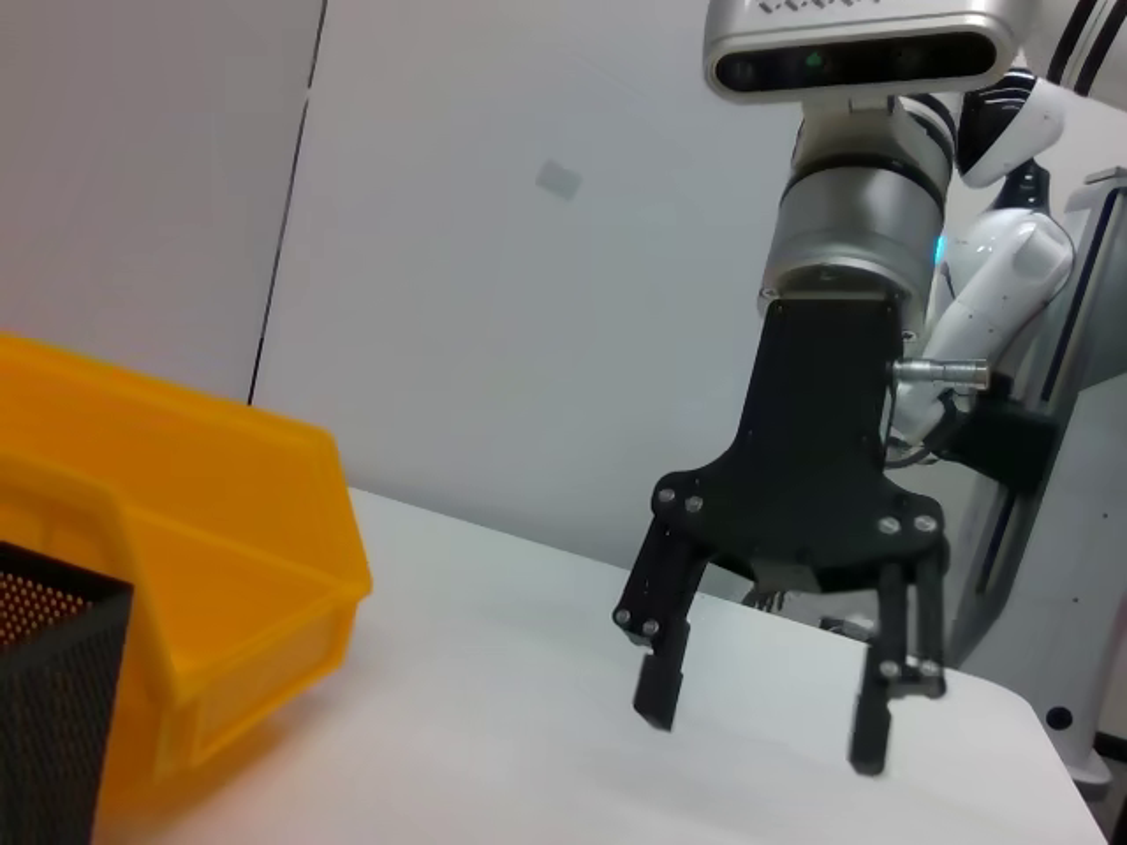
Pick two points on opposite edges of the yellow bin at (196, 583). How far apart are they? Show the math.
Real size ≈ 18.0 cm
Edges: (126, 370), (257, 751)
Size in the image = √((257 - 126)² + (751 - 370)²) = 403 px
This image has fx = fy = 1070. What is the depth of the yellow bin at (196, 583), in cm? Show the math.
Depth = focal length × real size / size in the image = 1070 × 18.0 / 403 = 47.8 cm
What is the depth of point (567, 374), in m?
0.80
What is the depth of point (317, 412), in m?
0.83
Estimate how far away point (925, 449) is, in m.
1.94
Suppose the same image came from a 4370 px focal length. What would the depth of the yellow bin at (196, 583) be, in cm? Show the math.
Depth = focal length × real size / size in the image = 4370 × 18.0 / 403 = 195.2 cm
